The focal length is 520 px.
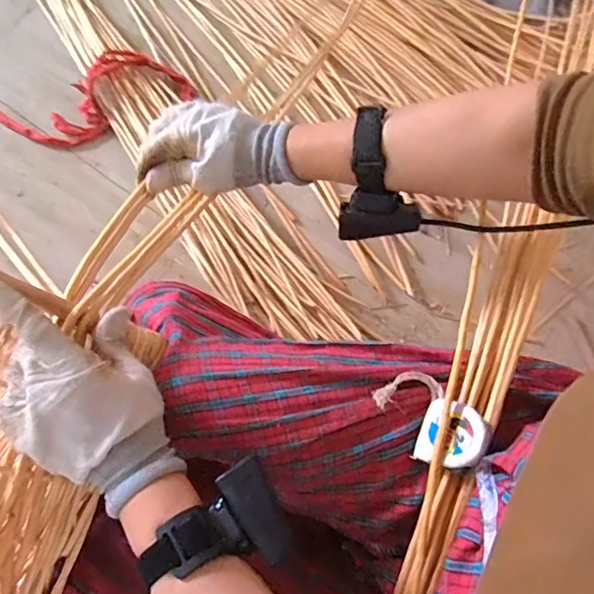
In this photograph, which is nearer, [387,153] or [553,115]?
[553,115]

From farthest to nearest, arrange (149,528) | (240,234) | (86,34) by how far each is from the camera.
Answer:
(86,34) > (240,234) > (149,528)

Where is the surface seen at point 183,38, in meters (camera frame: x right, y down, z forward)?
(-0.237, -0.535, 1.056)

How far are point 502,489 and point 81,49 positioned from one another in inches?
42.38

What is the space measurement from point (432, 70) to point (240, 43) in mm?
386

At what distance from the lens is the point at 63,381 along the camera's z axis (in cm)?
33.8

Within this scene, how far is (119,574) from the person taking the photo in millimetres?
419

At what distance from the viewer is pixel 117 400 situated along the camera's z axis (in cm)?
35.3

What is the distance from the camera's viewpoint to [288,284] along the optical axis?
2.933 ft

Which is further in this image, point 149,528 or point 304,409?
point 304,409

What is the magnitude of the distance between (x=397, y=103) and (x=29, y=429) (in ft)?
3.00

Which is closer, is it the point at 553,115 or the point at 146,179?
the point at 553,115

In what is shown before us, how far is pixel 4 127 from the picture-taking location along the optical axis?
3.192ft

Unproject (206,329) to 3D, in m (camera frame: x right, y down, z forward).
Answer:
(-0.085, 0.030, 0.470)

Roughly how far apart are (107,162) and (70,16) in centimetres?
34.3

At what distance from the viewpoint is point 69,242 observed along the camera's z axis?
0.91m

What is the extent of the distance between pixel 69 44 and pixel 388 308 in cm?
83.4

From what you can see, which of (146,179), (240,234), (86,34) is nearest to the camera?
(146,179)

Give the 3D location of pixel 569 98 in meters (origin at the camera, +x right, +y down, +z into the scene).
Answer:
(0.174, -0.128, 0.352)

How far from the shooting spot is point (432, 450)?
0.42 m

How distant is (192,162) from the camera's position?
18.55 inches

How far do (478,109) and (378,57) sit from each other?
2.421 feet

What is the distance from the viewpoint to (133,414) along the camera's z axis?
1.180 ft
